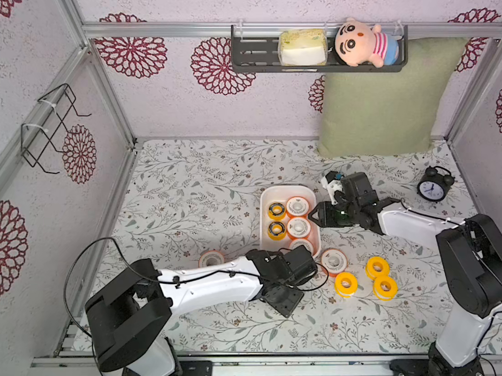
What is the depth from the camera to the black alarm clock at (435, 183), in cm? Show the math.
Physical size ≈ 11.0 cm
Edge pixels: (425, 198), (445, 168)
Size in pixels = √((445 − 425)² + (198 − 168)²) = 36 px
Focal length ≈ 340 px
Distance from the camera = focal length × physical size ÷ size in pixels = 340 × 11.0 ÷ 36 = 103.9 cm
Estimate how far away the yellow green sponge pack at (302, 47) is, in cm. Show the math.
Physical size ≈ 13.3 cm
Edge pixels: (278, 47), (327, 47)
Size in pixels = 327 − 278 = 49 px
Distance from the camera = focal length × physical size ÷ size in pixels = 340 × 13.3 ÷ 49 = 92.3 cm
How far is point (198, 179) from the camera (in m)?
1.13
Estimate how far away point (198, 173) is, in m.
1.14
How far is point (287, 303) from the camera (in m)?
0.74
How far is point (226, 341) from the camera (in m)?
0.81
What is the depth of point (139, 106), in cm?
116.2
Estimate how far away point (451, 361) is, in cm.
63.7
